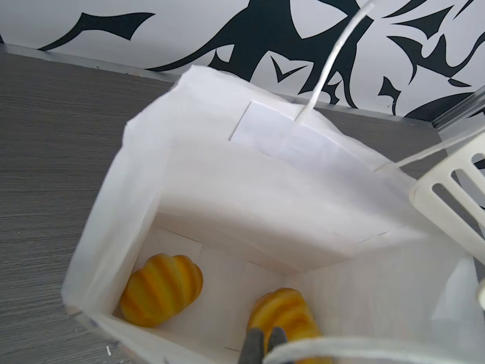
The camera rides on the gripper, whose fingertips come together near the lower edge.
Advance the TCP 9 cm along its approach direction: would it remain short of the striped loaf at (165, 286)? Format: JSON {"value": true}
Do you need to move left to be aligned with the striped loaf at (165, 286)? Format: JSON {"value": true}
